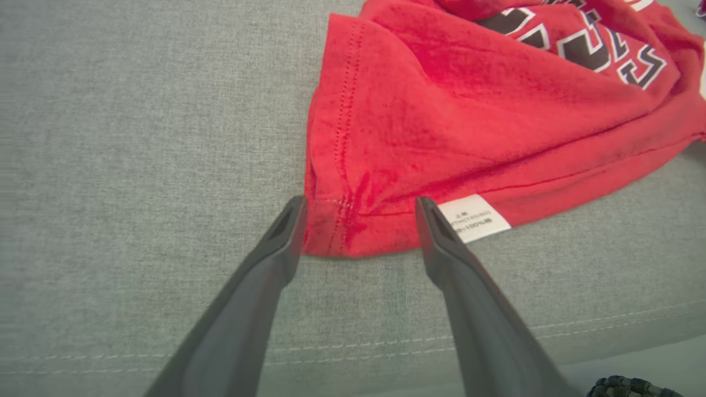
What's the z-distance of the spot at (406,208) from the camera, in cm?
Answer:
About 13.0 cm.
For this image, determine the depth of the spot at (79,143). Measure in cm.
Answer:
About 12.0 cm.
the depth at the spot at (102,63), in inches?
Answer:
About 5.3 in.
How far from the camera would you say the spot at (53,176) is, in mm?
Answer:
About 114 mm.
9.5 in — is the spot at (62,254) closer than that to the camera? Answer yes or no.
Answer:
Yes.
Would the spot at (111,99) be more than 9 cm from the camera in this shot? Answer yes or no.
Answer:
Yes.
